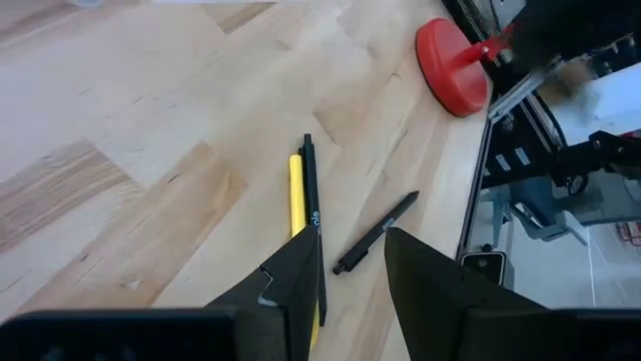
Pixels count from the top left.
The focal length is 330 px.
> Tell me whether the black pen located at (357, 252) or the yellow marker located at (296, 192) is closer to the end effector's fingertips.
Of the black pen located at (357, 252) and the yellow marker located at (296, 192), the one the claw is nearest to is the yellow marker.
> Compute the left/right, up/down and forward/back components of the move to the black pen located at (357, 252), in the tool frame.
The hand-frame displacement from the fingertips to the black pen located at (357, 252) is 17 mm to the right, 86 mm down and 131 mm forward.
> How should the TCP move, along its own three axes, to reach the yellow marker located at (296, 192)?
The fingertips will meet the yellow marker located at (296, 192) after a gripper-frame move of 30 mm to the left, 31 mm down and 125 mm forward.
